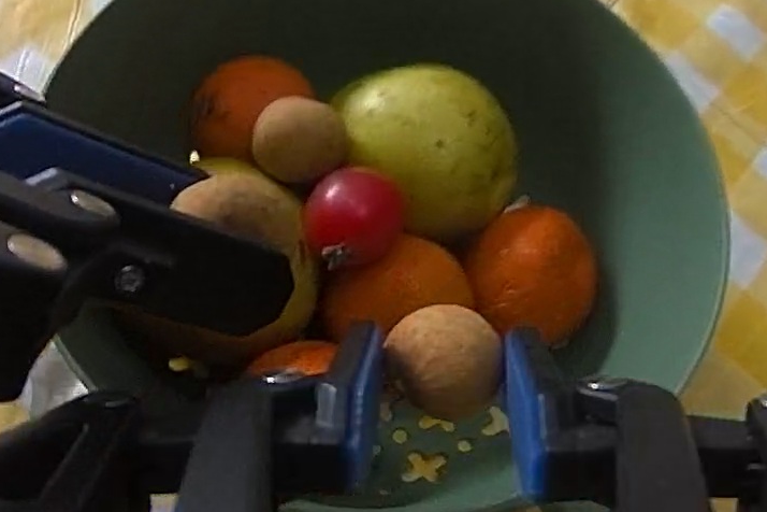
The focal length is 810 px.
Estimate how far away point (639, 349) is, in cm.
22.9
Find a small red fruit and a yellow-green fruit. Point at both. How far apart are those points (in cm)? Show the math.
Small red fruit: pixel (352, 218), depth ≈ 22.6 cm
Yellow-green fruit: pixel (424, 126), depth ≈ 24.9 cm
Gap in the image plane ≈ 3.3 cm
Depth gap = 24.9 - 22.6 = 2.3 cm
Total distance = sqrt(gap in the image plane^2 + depth gap^2) = sqrt(3.3^2 + 2.3^2) = 4.0 cm
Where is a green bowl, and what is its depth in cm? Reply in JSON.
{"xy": [347, 0], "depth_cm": 28.4}
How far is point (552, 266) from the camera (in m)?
0.25
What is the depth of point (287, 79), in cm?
26.5
